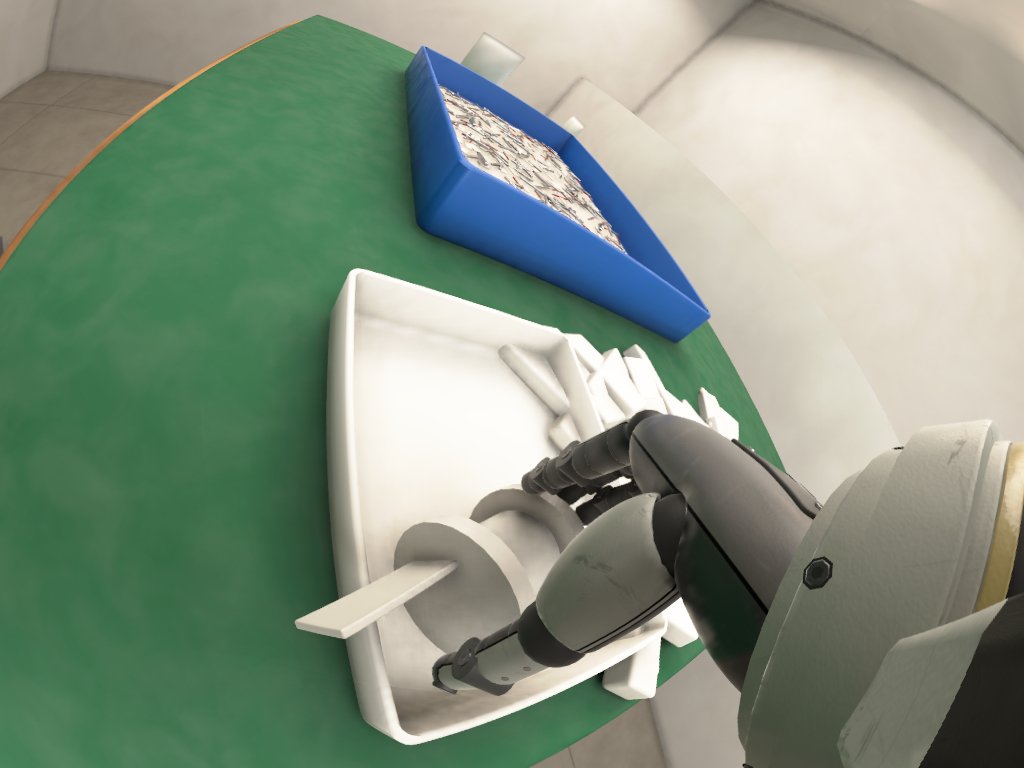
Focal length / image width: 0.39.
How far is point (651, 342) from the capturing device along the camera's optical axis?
62.0 cm

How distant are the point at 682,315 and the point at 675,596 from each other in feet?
2.075

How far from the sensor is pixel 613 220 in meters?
0.871

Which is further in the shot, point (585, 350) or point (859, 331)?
point (859, 331)

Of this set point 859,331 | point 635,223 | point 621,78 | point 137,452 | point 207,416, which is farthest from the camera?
point 621,78

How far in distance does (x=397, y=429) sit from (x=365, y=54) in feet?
3.381

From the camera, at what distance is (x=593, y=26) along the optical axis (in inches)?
63.22

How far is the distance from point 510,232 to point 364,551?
358mm

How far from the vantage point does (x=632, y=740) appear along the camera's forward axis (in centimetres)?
90.1

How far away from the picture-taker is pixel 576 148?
39.99 inches

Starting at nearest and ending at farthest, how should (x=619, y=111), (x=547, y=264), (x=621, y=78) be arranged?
1. (x=547, y=264)
2. (x=619, y=111)
3. (x=621, y=78)

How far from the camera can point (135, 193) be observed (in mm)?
183

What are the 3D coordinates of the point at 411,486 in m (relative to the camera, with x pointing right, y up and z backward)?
(-0.059, -0.060, -0.222)

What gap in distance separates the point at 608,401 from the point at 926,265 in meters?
1.631

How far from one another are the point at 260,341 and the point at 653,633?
314 mm

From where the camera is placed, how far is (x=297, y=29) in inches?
23.29

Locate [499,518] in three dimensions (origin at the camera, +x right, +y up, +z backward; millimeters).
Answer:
(-6, -61, -172)

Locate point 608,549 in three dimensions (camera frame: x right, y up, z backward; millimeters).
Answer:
(19, -32, -71)

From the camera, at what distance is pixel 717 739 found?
2.621 ft

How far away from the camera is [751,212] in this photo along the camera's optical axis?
1517 mm

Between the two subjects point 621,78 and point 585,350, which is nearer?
point 585,350

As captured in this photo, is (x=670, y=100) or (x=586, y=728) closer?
(x=586, y=728)

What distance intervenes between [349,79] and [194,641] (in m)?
0.826
